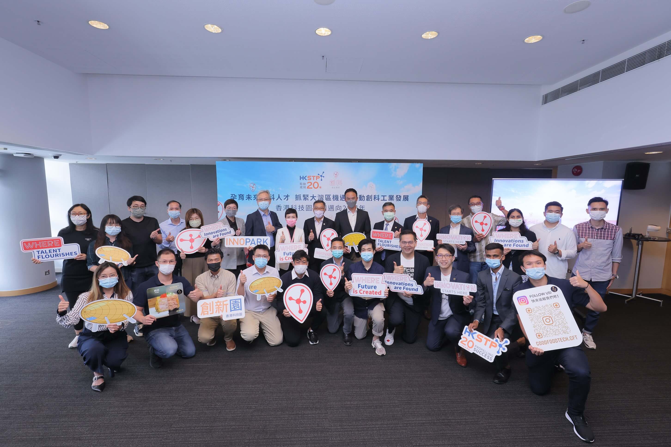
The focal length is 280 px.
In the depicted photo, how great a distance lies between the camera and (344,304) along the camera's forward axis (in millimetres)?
3695

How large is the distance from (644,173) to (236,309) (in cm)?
717

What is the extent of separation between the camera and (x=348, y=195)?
4.45 m

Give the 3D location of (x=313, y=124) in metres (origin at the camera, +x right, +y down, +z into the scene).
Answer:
(-0.40, -1.79, 5.15)

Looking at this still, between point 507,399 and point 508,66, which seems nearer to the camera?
point 507,399

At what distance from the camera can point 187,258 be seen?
4.18 meters

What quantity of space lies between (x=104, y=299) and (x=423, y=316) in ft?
13.3

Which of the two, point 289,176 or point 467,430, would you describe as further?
point 289,176

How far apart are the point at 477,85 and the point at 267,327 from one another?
537cm

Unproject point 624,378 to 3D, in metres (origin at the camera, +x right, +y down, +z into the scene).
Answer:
(3.01, 1.62, 2.96)

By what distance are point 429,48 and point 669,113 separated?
292cm

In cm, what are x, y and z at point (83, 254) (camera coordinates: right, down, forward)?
(-301, 37, 339)

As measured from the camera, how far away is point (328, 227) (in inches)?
177

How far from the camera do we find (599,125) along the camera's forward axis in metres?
4.21

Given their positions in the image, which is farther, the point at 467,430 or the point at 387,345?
the point at 387,345

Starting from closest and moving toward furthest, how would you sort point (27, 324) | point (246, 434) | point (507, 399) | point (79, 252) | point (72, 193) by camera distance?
point (246, 434), point (507, 399), point (79, 252), point (27, 324), point (72, 193)

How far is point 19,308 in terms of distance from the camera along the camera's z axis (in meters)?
4.70

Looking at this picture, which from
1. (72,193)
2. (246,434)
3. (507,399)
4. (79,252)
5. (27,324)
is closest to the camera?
(246,434)

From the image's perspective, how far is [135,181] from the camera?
20.6 feet

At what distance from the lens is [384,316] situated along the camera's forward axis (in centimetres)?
390

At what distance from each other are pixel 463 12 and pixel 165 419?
15.7 ft

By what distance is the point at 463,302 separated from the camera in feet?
10.6

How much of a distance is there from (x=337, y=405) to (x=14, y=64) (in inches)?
226
